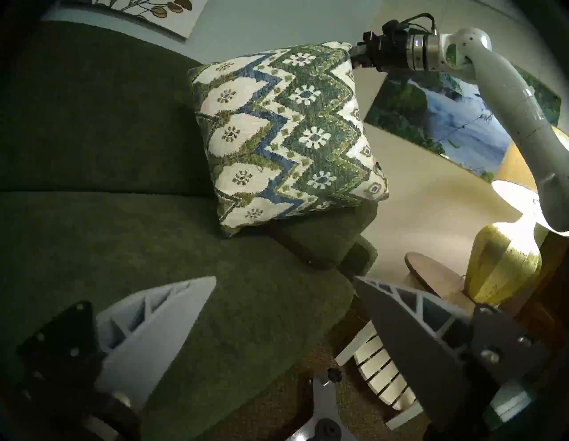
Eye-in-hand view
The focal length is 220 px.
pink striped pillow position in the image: No pink striped pillow in view.
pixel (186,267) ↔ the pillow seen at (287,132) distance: 33.5cm.
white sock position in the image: No white sock in view.
